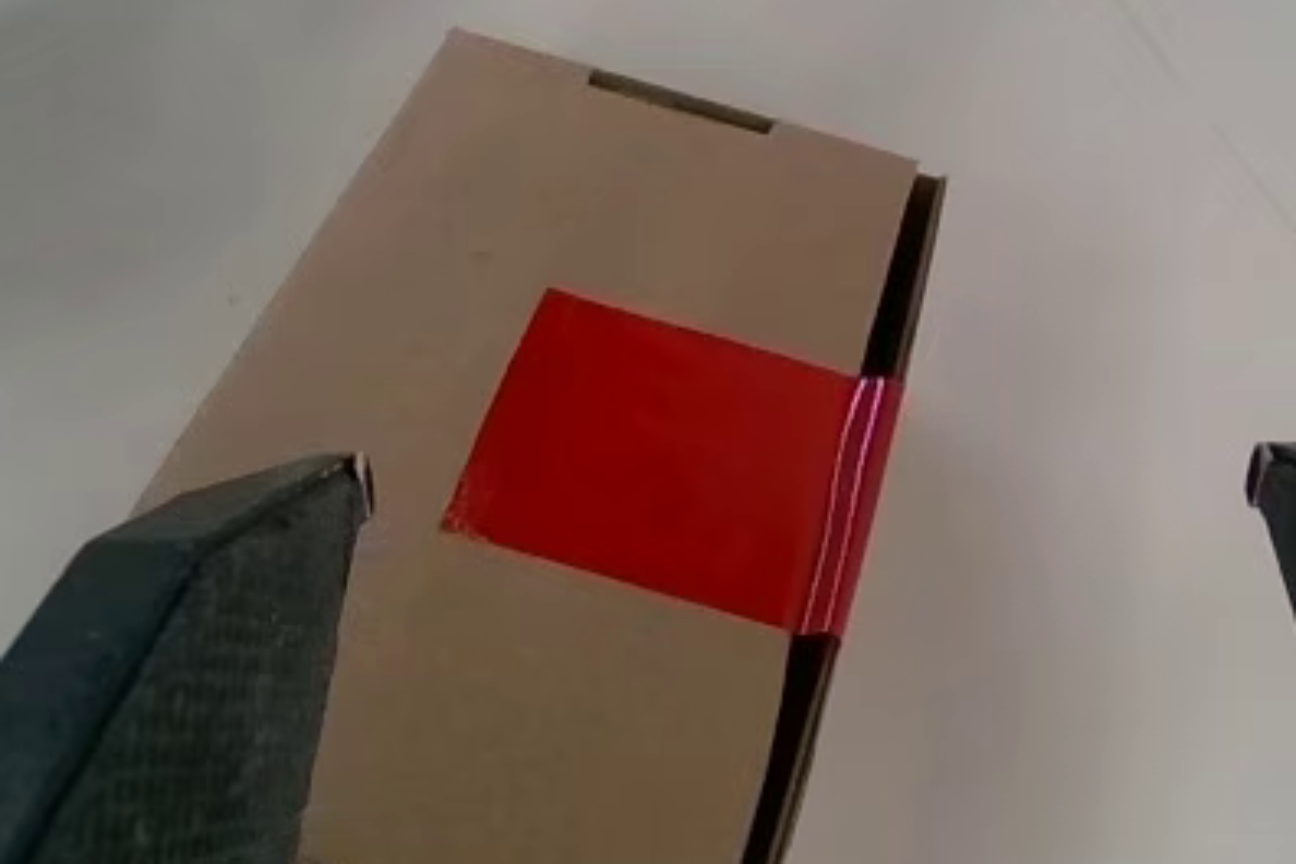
The red tape near 669,459: how wide?
5 centimeters
How far is the red tape near 669,459 from where the picture was taken?
18 centimeters
What depth would a depth sensor at the camera report for the box near 607,711?
16 centimeters
